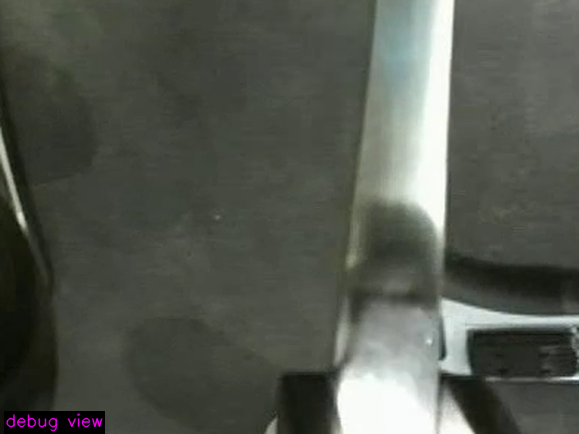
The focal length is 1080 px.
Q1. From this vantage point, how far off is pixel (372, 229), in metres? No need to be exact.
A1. about 0.18 meters

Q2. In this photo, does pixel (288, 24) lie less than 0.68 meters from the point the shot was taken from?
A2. yes

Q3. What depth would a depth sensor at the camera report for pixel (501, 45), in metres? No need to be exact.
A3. about 0.34 meters

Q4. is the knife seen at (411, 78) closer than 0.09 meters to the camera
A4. no

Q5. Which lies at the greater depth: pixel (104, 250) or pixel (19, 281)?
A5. pixel (104, 250)

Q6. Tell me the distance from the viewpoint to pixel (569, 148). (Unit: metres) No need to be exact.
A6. about 0.35 meters

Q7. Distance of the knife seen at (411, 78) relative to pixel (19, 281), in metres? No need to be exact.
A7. about 0.17 meters

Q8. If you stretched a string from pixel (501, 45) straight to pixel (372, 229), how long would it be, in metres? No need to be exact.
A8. about 0.18 meters

